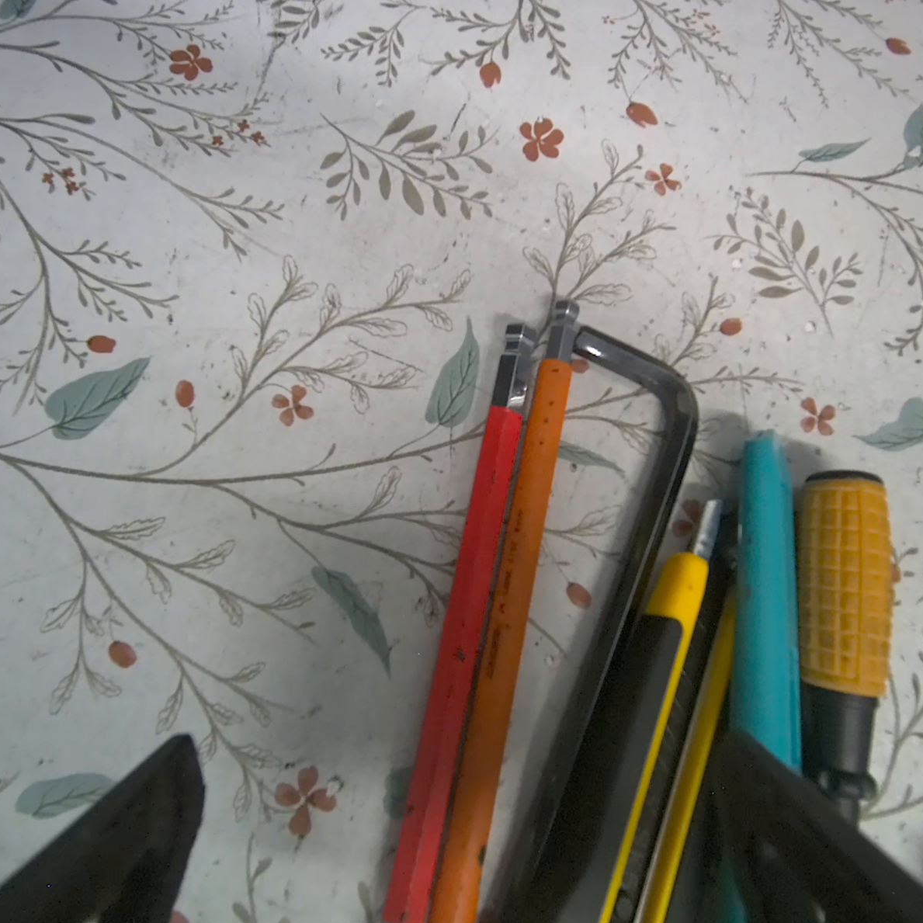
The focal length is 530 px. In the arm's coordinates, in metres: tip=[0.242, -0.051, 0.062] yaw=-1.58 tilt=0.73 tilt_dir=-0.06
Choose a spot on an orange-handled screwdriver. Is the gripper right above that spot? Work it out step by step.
Orange-handled screwdriver: at (844, 588)
Where the gripper would land: (444, 719)
Offset right in the image ≈ 0.109 m
Offset up in the image ≈ 0.031 m
Image right, in the arm's axes = (cos(yaw), sin(yaw)) = (cos(-1.58), sin(-1.58)) = (-0.009, -1.000)
Image up, in the arm's axes = (-sin(yaw), cos(yaw)) = (1.000, -0.009)
Move = offset right × image right + offset up × image up = 0.109 × (-0.009, -1.000) + 0.031 × (1.000, -0.009) = (0.030, -0.109) m
Target = tip + move = (0.242, -0.051) + (0.030, -0.109) = (0.272, -0.160) m
Distance to move = √(0.030² + (-0.109)²) = 0.113 m
Lined up (within 0.02 m)? 0.113 ≥ 0.02, so no
